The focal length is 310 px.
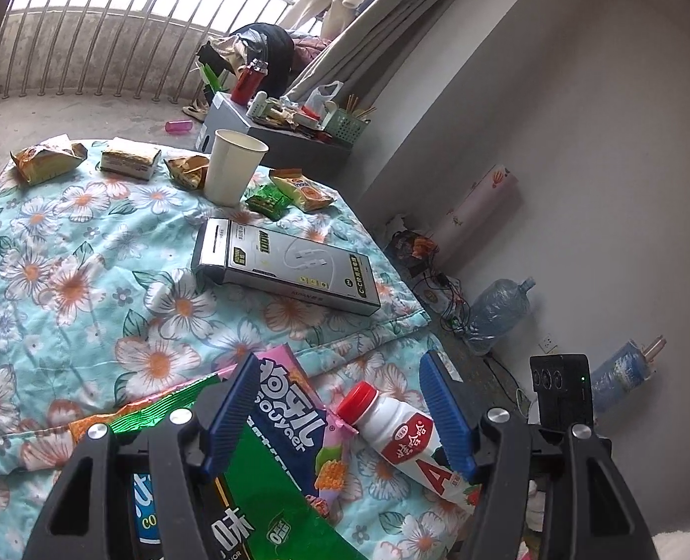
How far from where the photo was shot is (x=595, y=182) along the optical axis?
1.18 metres

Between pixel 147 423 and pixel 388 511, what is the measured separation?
207 millimetres

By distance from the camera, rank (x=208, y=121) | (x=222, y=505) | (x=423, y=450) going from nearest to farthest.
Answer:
(x=222, y=505) → (x=423, y=450) → (x=208, y=121)

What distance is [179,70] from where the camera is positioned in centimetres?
147.9

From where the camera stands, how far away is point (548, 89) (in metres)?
1.22

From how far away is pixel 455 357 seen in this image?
1392 mm

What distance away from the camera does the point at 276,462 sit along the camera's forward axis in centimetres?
17.7

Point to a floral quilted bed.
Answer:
(66, 283)

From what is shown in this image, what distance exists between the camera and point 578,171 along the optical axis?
4.050 feet

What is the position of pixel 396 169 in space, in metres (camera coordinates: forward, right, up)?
(1.417, 0.253, 0.540)

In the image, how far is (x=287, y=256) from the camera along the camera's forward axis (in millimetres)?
316

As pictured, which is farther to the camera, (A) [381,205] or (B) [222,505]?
(A) [381,205]

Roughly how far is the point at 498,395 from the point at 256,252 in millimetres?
1538

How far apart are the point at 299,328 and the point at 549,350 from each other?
1734mm

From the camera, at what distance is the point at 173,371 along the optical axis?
191mm

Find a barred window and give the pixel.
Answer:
(116, 30)

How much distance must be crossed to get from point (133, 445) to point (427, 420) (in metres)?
0.23

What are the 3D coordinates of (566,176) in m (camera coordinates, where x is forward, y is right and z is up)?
(1.284, 1.223, 0.569)

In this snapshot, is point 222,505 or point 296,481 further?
point 296,481
